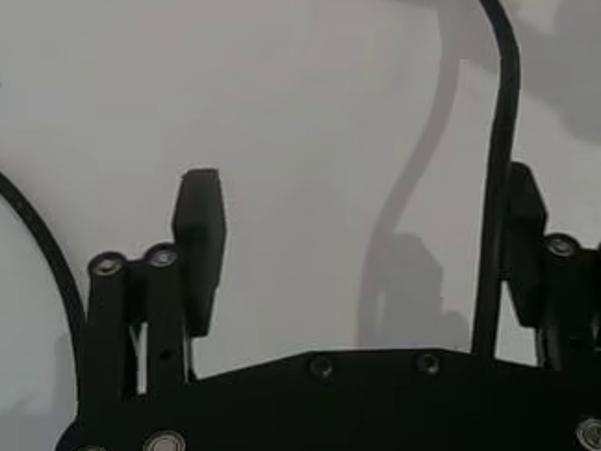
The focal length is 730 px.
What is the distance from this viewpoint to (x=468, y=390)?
108 millimetres

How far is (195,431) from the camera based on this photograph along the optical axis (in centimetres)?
10.6

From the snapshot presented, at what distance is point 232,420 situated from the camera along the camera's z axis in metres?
0.107

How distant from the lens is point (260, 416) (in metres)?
0.107

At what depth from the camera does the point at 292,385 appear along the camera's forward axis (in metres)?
0.111

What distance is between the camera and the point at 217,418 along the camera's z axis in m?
0.107

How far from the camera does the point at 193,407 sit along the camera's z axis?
0.358 ft

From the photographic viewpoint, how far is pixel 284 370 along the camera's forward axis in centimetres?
11.3
